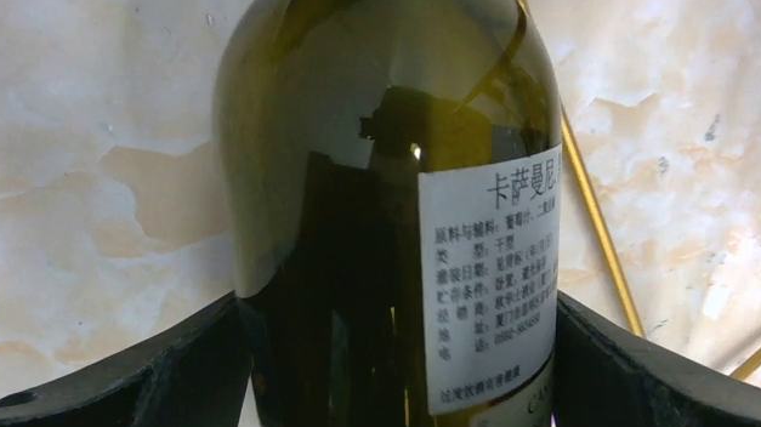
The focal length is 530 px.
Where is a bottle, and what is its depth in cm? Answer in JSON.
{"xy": [390, 106], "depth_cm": 8.3}
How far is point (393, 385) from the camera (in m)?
0.094
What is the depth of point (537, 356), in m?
0.105
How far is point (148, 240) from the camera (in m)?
0.142
